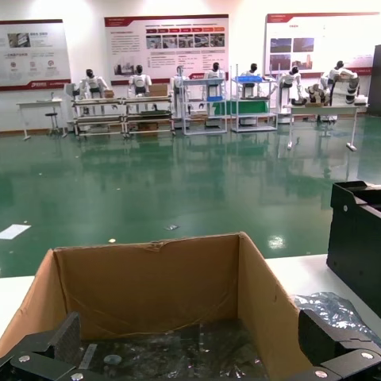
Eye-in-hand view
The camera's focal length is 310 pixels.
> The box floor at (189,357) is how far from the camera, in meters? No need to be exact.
The depth is 0.37 meters.
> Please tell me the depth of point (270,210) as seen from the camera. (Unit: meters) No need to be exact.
Maybe 2.75 meters.
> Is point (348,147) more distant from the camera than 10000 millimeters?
no
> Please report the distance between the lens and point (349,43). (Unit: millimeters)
Maybe 7159 millimeters.
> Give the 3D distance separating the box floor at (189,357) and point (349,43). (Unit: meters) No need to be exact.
Looks like 8.48 meters.
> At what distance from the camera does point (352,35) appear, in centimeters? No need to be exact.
Looks like 711 centimeters.
